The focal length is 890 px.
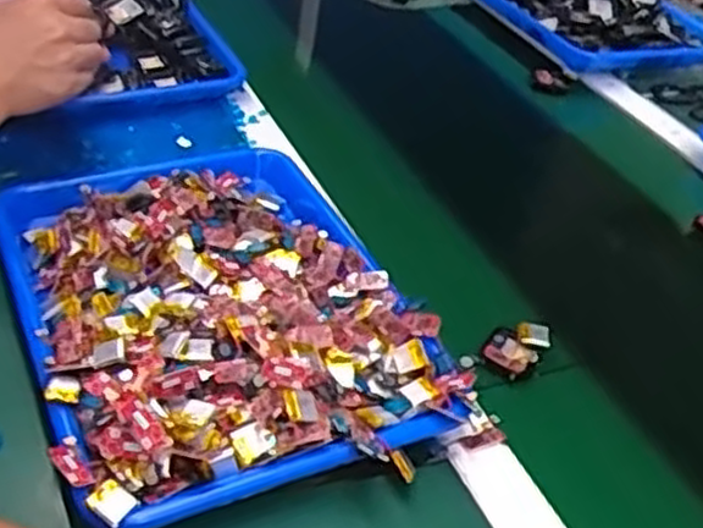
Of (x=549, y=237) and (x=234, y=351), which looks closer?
(x=234, y=351)

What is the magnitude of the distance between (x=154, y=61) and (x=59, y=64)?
0.288 metres

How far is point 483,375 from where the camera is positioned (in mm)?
613

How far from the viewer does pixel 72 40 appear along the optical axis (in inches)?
25.37

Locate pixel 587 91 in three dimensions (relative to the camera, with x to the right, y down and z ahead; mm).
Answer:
(261, -191, 985)

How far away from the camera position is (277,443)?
19.87 inches

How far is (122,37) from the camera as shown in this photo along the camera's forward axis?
0.919 metres

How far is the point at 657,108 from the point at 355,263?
49.2 centimetres

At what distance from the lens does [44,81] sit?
62.6 cm

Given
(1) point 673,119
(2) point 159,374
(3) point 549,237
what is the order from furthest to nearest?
(3) point 549,237
(1) point 673,119
(2) point 159,374

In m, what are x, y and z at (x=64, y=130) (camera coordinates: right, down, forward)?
(-0.261, -0.121, 0.796)

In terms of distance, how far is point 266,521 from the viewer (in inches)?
20.31

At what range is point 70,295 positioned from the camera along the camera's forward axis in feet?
1.935

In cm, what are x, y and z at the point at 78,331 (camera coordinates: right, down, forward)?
(-17.0, 4.2, 55.2)

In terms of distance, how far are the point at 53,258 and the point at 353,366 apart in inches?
9.16

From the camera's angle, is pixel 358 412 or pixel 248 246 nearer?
pixel 358 412

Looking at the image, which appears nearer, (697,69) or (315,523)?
(315,523)

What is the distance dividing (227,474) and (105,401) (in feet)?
0.271

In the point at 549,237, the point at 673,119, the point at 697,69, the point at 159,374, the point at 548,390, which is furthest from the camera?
the point at 549,237

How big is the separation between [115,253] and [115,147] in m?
0.213

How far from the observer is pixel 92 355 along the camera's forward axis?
53.0 cm

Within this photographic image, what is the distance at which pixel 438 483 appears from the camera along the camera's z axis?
21.46 inches

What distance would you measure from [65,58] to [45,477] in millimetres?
309
